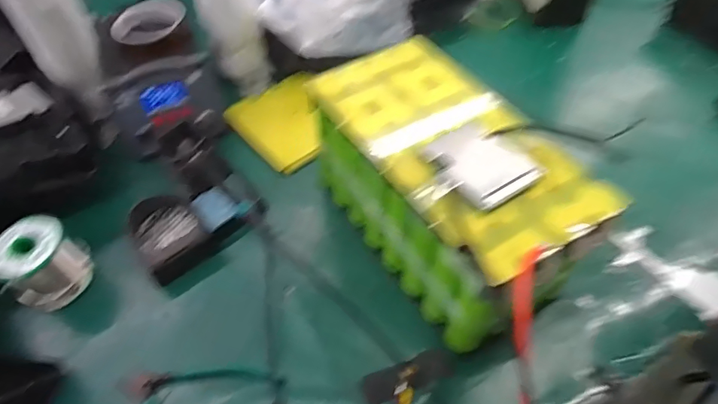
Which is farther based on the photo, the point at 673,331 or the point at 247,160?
the point at 247,160

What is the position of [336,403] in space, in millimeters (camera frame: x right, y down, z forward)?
(-20, 178, 412)

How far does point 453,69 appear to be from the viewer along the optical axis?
491mm

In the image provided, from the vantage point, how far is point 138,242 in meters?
0.52

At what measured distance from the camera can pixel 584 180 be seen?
1.248 ft

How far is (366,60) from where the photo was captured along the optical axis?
498mm

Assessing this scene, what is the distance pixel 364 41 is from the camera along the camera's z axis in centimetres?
62.6

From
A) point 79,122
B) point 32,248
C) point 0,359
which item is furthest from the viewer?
point 79,122

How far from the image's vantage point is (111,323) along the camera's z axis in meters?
0.48

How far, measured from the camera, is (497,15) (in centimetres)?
79.0

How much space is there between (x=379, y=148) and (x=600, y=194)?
17.8 cm

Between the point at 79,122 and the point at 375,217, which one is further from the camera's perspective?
the point at 79,122

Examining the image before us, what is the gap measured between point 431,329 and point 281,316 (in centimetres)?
14.9

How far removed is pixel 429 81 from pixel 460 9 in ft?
1.21

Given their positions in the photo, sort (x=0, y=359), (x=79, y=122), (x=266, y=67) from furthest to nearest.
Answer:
(x=266, y=67), (x=79, y=122), (x=0, y=359)

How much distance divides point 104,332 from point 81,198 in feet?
0.62

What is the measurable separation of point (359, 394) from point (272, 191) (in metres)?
0.26

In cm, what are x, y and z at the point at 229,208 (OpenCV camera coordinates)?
(-14.6, 0.8, 52.6)

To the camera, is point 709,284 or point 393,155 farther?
point 709,284

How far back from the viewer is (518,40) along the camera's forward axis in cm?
76.6

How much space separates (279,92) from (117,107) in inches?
8.38

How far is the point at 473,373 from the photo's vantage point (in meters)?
0.43

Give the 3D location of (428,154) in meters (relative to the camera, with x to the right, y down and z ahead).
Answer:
(0.057, -0.039, 0.391)
